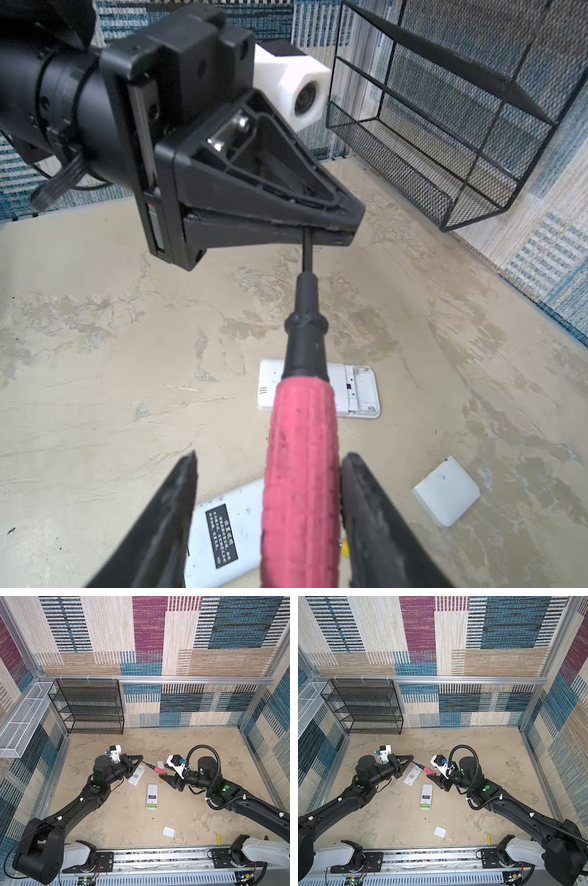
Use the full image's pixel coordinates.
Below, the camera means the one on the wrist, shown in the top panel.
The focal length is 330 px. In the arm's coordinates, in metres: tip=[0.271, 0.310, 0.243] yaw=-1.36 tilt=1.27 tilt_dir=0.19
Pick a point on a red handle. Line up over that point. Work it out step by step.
Red handle: pixel (300, 489)
Going straight down, the gripper lands at: (266, 479)
Error right in the image ≈ 0.008 m
Error up in the image ≈ -0.007 m
Image right, in the arm's axes = (cos(yaw), sin(yaw)) = (cos(-1.36), sin(-1.36)) = (0.209, -0.978)
Image up, in the arm's axes = (-sin(yaw), cos(yaw)) = (0.978, 0.209)
Move = error right × image right + error up × image up = 0.008 × (0.209, -0.978) + (-0.007) × (0.978, 0.209) = (-0.005, -0.009) m
Goal = tip + move = (0.271, 0.310) + (-0.005, -0.009) = (0.266, 0.301) m
Distance to move = √((-0.005)² + (-0.009)²) = 0.010 m
Lined up to begin with (within 0.02 m)? 0.010 < 0.02, so yes
